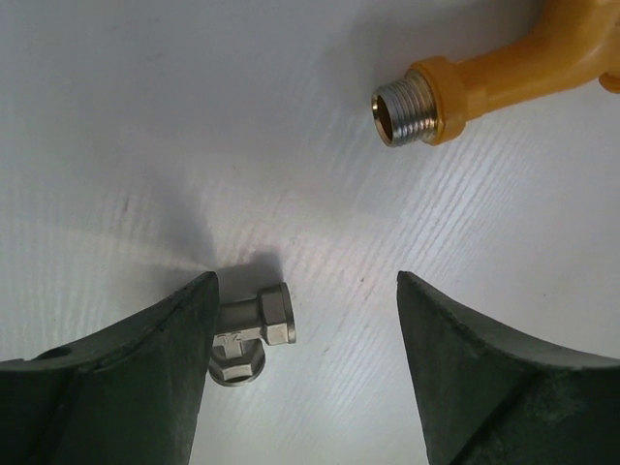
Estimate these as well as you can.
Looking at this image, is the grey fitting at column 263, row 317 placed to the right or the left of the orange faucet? Left.
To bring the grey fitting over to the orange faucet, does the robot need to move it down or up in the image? Up.
